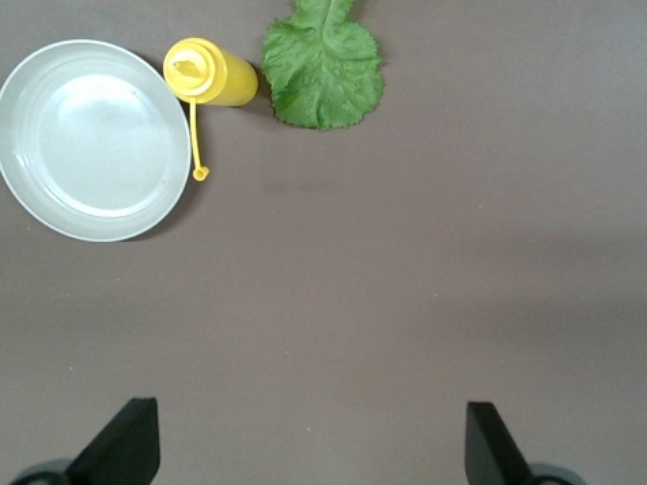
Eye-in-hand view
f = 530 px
Question: How far should the end effector advance along its axis to be level with the leaf? (Unit: metres)
Answer: 0.370 metres

Question: State the up/down offset of the leaf from the gripper's pointing line in the gripper's own frame. (Unit: metres)
Answer: up: 0.176 metres

